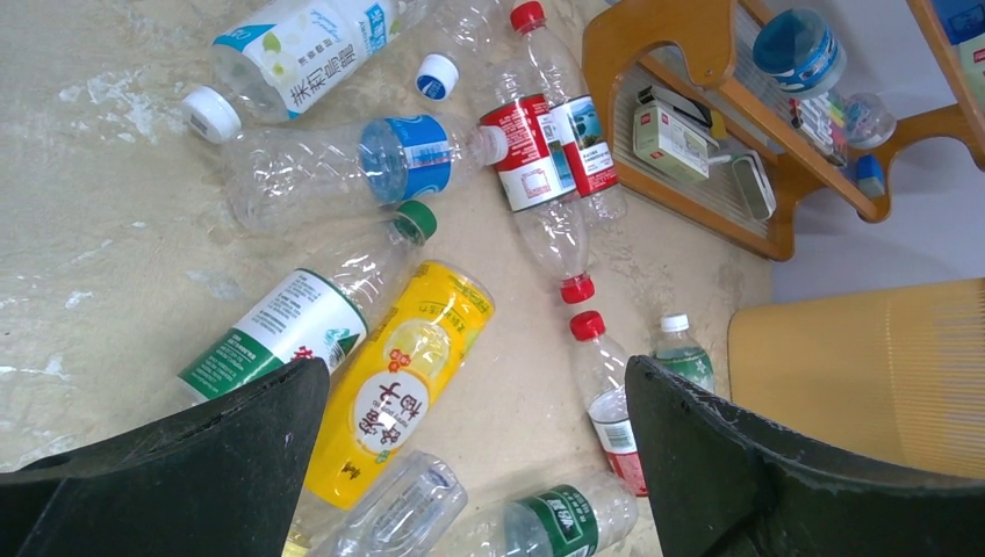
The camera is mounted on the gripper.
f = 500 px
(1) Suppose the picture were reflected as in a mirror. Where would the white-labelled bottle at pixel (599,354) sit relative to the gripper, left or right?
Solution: left
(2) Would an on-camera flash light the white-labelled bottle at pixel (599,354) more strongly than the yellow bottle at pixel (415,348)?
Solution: no
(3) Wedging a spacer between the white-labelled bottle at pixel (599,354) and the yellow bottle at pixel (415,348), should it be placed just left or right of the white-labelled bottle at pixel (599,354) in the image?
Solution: left
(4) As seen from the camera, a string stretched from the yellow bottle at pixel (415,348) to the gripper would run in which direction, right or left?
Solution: right
